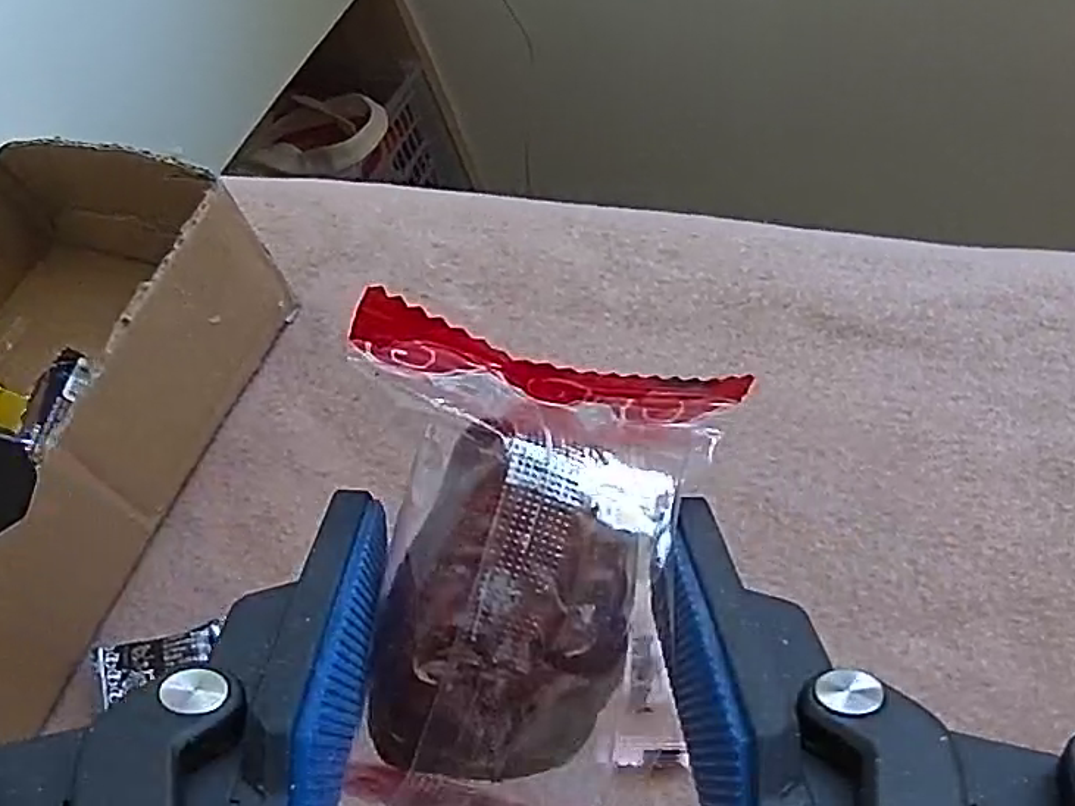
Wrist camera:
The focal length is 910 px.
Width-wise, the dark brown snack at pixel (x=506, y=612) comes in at 30 millimetres.
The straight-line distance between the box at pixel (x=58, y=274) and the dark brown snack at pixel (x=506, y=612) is 339 millimetres.
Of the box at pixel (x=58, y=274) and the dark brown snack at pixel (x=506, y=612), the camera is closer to the dark brown snack.
